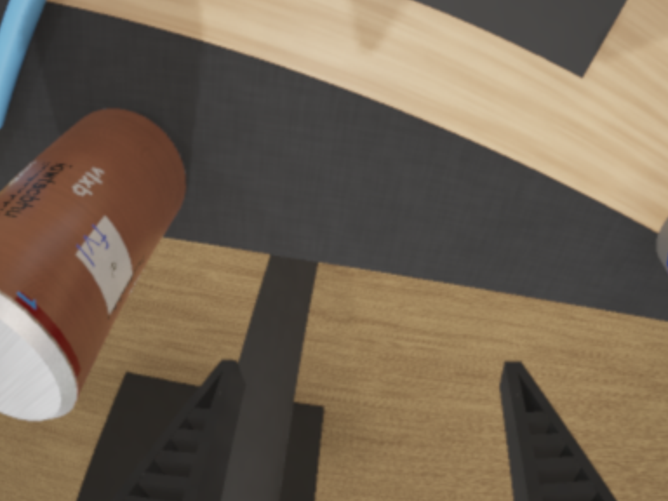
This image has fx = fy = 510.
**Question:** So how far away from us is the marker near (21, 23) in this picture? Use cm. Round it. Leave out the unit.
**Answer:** 17

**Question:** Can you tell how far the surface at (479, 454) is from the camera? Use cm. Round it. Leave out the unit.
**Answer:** 181

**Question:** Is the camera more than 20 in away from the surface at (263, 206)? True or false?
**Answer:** False.

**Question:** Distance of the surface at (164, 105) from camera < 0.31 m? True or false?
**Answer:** True.

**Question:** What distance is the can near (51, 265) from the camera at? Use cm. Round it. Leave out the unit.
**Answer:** 14

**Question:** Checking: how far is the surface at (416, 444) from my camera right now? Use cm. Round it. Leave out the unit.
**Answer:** 179

